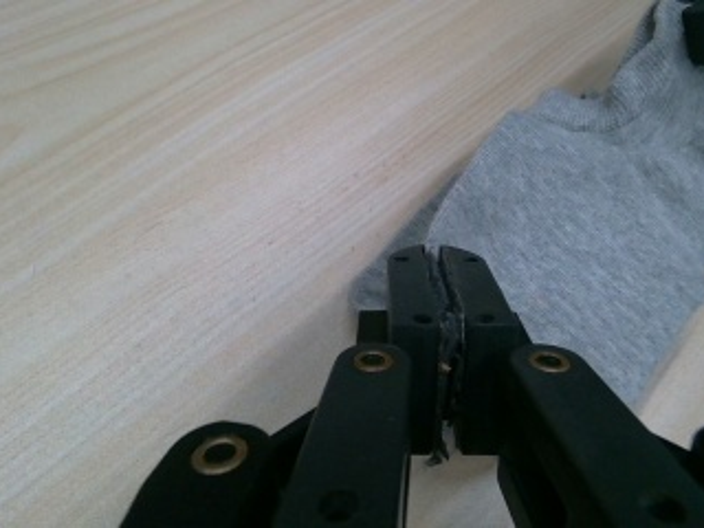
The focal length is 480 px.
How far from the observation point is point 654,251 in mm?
134

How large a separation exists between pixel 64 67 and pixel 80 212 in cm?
6.4

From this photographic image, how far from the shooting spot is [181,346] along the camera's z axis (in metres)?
0.135

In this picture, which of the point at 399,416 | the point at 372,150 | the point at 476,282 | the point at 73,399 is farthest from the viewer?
the point at 372,150

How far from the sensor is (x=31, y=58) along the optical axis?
0.180m

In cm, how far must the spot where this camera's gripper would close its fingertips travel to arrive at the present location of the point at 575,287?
4.2

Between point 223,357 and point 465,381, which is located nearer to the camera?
point 465,381

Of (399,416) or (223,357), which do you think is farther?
(223,357)

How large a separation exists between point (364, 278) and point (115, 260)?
0.240ft

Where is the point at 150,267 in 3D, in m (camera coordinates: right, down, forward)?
(-0.059, 0.001, 0.145)

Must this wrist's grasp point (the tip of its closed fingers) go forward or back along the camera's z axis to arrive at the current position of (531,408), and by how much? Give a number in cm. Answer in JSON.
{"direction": "back", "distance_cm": 5.0}

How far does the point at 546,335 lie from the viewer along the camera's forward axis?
0.117 metres

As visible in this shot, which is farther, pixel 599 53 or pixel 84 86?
pixel 599 53

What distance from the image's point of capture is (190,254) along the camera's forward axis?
14.8 centimetres

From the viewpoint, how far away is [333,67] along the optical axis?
0.623 ft

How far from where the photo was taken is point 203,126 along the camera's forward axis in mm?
171

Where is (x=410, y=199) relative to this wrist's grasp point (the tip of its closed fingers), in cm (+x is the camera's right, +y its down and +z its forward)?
(0.1, -3.0, 5.0)

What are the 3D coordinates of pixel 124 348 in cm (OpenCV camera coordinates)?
(-6.1, 2.3, 13.4)

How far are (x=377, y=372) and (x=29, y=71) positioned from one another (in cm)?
17.9

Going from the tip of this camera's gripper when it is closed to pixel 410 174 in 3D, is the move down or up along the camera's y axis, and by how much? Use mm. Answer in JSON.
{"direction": "up", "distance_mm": 39}

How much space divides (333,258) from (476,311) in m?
0.076

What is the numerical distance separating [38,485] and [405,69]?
178mm

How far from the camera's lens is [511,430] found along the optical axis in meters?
0.071

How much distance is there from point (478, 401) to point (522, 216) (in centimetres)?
6.9

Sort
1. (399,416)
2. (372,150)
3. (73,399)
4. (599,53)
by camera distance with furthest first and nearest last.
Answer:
1. (599,53)
2. (372,150)
3. (73,399)
4. (399,416)

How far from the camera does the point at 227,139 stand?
16.9 cm

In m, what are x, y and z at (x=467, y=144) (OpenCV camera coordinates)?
(0.044, -0.045, 0.176)
